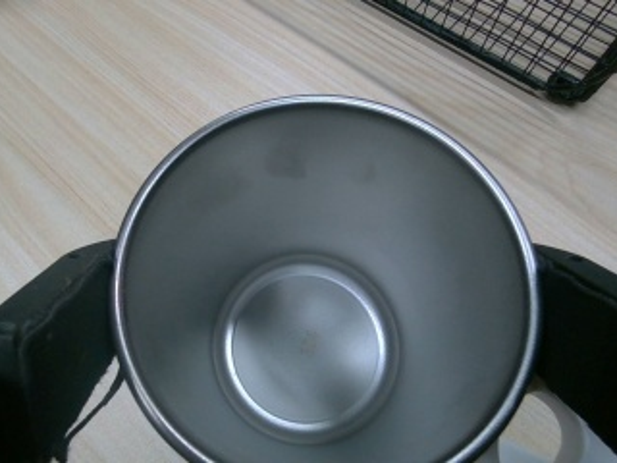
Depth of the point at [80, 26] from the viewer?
~10.0 in

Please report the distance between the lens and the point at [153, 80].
~9.3 in

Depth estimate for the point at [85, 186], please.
~8.1 in

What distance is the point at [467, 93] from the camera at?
~9.4 in

